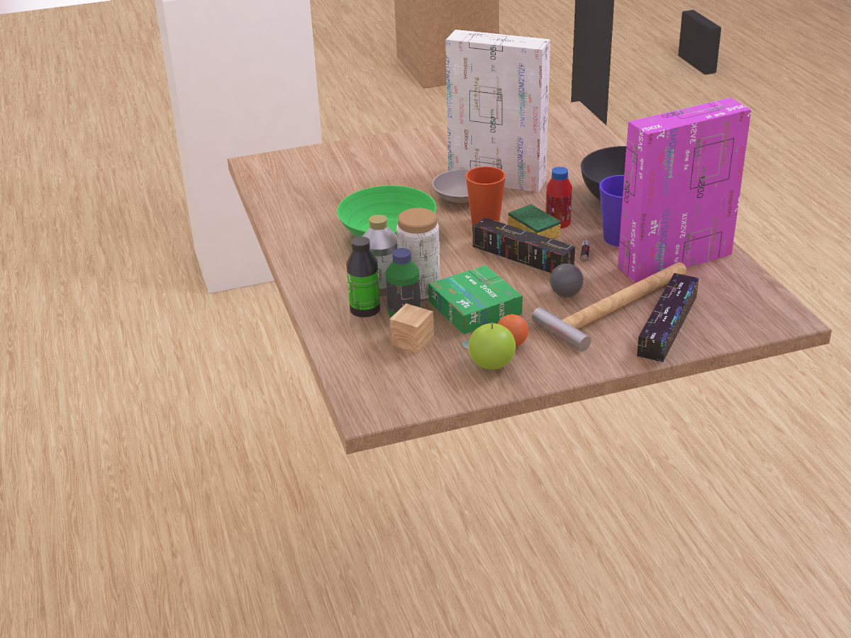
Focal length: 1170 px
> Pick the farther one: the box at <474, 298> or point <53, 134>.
point <53, 134>
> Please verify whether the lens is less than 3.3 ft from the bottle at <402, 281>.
nope
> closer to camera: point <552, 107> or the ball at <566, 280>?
ball at <566, 280>
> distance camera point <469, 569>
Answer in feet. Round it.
9
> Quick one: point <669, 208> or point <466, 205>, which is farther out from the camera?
point <466, 205>
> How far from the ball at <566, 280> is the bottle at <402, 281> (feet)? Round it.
1
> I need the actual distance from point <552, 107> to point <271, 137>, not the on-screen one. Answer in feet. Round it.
4
